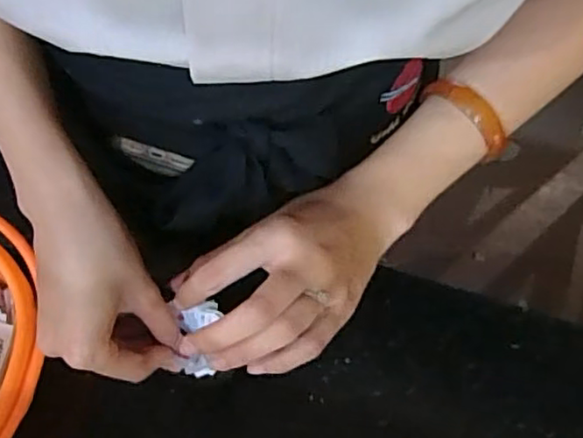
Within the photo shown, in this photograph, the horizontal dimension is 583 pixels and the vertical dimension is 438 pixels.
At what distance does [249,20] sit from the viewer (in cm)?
24.4

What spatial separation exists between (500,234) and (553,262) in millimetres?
110

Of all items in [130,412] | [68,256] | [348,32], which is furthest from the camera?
[130,412]

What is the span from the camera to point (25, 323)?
0.34 meters

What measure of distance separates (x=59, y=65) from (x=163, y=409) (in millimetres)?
243

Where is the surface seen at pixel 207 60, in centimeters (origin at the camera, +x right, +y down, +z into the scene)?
(-3.6, -6.4, 25.9)

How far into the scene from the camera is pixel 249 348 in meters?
0.32

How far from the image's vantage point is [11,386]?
1.080ft

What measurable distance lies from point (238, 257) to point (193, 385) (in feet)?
0.48

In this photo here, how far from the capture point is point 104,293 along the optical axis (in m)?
0.32

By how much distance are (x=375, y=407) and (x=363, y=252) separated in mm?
140

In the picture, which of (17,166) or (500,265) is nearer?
(17,166)

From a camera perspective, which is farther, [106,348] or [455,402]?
[455,402]

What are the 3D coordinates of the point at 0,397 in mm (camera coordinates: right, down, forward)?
(-166, 102, 325)

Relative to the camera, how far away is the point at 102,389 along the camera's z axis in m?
0.43

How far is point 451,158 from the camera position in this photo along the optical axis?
0.39 metres

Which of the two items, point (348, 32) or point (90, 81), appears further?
point (90, 81)

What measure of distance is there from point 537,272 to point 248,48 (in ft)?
3.98

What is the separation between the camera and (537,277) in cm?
134.7

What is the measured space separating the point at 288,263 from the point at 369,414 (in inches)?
6.95

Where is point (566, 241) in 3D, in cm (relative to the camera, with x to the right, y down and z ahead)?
(53.2, 5.2, 138.2)

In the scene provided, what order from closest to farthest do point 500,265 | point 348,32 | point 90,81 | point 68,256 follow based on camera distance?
point 348,32 < point 68,256 < point 90,81 < point 500,265

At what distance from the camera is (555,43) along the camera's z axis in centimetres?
38.7
